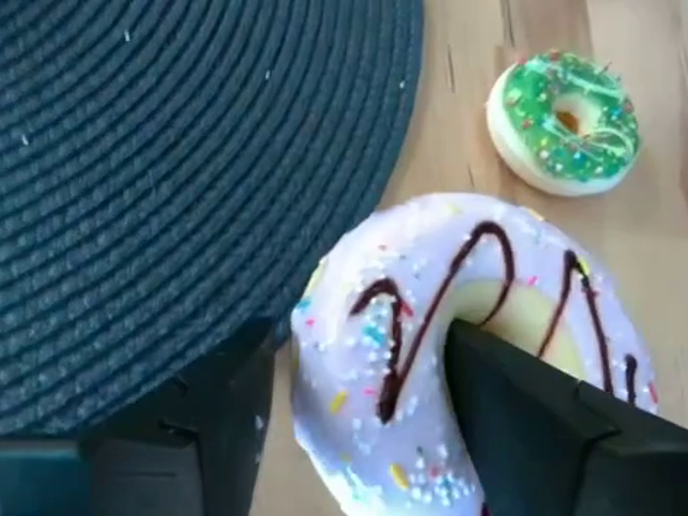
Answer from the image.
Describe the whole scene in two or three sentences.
Two donut-shaped items sit on a light wooden surface beside a dark blue-grey woven round placemat. The larger one has pale lavender icing with dark brown drizzle and colourful sprinkles, and the smaller one has green icing with sprinkles. Two black gripper fingers reach in from the bottom, one in the larger donut's hole and the other by its outer edge.

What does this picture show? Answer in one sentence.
A black gripper has its jaws around one side of a large pale lavender donut on a wooden surface, with a small green donut and a dark woven placemat nearby.

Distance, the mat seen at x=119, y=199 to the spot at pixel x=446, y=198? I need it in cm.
7.9

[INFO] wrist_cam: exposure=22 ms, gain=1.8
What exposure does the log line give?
22 ms

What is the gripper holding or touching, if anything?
Its jaws are around the large lavender donut.

